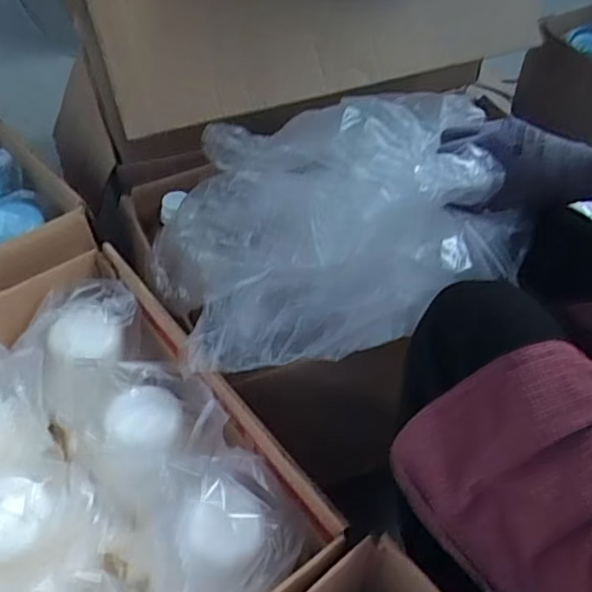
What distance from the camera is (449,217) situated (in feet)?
1.718

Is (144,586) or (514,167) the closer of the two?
(514,167)

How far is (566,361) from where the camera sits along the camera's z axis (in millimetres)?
432

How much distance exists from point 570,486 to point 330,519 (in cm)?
20.1

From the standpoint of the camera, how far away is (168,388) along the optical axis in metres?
0.639

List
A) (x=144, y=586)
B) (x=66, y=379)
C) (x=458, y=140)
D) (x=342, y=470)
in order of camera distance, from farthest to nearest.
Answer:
(x=342, y=470), (x=66, y=379), (x=144, y=586), (x=458, y=140)

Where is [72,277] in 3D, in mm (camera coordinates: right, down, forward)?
(-249, -21, 701)

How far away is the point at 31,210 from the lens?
80.6cm

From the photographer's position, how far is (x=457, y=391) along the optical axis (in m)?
0.452

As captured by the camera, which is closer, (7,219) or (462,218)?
(462,218)

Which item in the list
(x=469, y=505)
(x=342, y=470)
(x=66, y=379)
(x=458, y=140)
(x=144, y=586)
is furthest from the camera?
(x=342, y=470)

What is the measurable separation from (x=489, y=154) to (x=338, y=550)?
336 millimetres

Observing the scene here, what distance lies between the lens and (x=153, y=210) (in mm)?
938

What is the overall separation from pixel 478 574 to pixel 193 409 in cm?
29.5

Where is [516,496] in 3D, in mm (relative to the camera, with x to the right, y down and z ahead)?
(150, 136, 426)

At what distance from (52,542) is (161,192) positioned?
0.510 m

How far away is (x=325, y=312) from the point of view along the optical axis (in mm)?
599

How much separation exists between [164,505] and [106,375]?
0.155 m

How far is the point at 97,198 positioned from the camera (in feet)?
3.452

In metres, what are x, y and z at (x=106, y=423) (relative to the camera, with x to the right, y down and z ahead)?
(-0.182, 0.122, 0.606)

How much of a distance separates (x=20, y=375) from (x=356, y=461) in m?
0.384

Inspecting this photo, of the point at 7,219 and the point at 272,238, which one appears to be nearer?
the point at 272,238

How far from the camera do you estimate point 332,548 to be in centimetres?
50.3
